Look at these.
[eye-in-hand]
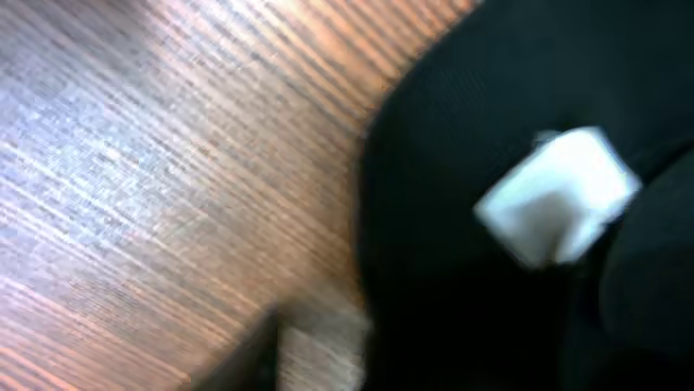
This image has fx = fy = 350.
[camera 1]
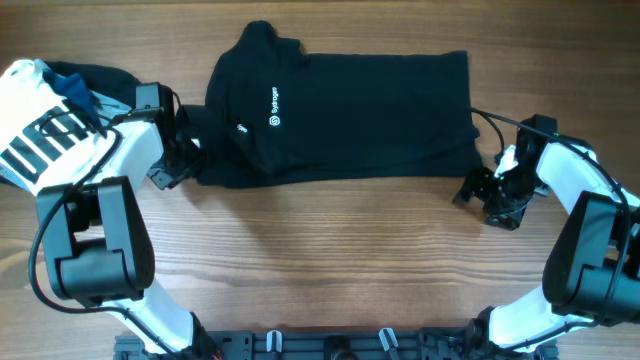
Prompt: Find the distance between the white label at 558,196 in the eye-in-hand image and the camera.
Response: 8.6 cm.

